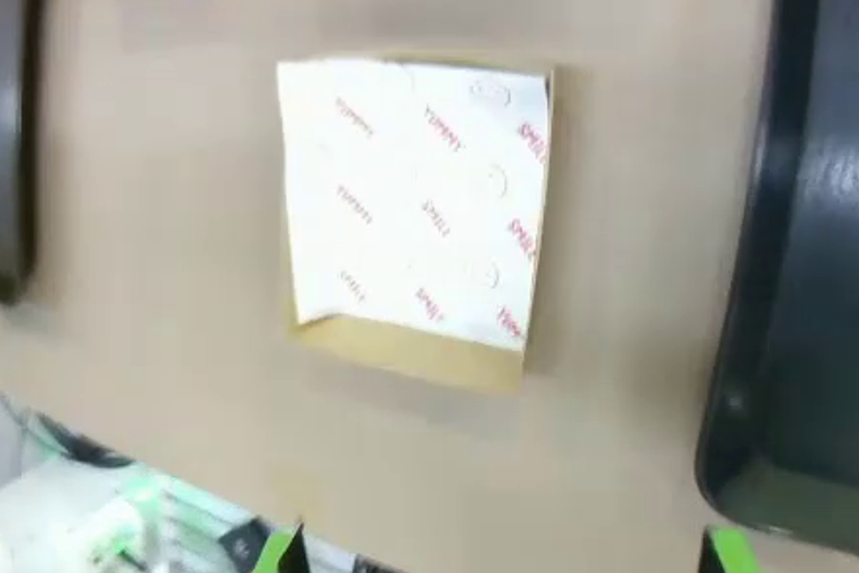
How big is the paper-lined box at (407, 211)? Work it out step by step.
Physical size ≈ 14.7 cm
Edge pixels: (398, 370), (416, 63)
Apparent size = √((416 − 398)² + (370 − 63)²) = 308 px
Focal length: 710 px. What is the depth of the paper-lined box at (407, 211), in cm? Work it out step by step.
Distance = focal length × physical size ÷ apparent size = 710 × 14.7 ÷ 308 = 33.9 cm
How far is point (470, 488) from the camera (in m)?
0.37
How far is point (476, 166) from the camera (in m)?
0.32
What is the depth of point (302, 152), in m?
0.32
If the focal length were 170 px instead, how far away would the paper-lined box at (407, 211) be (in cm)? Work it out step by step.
Distance = focal length × physical size ÷ apparent size = 170 × 14.7 ÷ 308 = 8.1 cm
